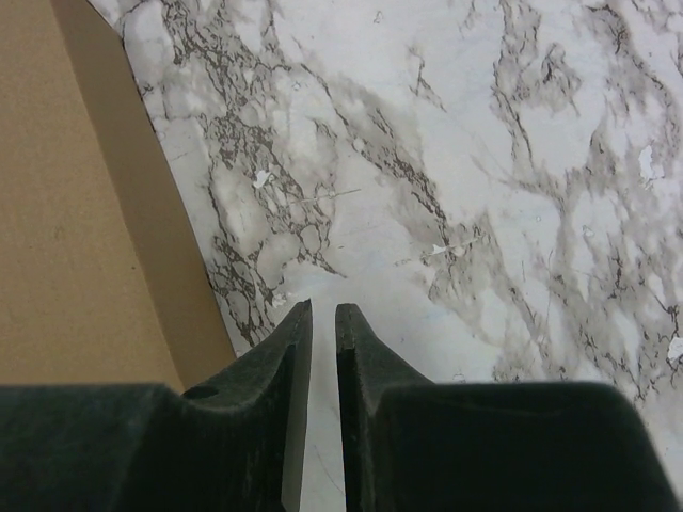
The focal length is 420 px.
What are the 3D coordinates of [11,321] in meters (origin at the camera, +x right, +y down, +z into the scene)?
(-0.105, 0.020, 0.131)

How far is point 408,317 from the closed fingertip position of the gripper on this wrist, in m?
0.053

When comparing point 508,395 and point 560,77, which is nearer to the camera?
point 508,395

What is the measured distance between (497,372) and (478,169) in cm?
9.3

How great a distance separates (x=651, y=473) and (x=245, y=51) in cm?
20.9

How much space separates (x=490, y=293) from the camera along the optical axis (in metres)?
0.189

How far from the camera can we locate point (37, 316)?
0.131 meters

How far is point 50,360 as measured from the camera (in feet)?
0.429

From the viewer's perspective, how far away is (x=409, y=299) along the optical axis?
0.618 feet

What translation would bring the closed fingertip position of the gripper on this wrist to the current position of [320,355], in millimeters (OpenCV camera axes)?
(-3, 25, 37)

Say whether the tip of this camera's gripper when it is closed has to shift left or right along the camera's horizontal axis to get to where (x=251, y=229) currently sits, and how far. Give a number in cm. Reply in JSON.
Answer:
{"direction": "left", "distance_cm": 3.5}

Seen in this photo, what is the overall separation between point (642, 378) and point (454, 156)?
0.132 m

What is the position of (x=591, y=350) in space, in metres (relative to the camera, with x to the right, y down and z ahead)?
(0.112, 0.042, 0.189)

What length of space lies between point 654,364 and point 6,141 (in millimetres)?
271

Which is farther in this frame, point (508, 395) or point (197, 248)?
point (197, 248)

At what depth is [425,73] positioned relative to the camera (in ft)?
0.641

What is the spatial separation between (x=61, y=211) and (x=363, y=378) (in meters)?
0.115

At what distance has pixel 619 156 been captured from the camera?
0.195 metres

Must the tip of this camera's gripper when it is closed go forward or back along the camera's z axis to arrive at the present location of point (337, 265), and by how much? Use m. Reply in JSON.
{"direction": "forward", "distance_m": 0.040}

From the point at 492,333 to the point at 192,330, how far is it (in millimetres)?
127

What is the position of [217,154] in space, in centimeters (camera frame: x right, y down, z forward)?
(-5.8, -4.7, 19.1)

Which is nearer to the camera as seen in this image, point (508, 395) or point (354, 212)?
point (508, 395)

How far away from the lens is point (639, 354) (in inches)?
7.44

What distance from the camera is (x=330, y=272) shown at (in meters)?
0.188

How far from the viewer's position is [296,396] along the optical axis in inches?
3.32
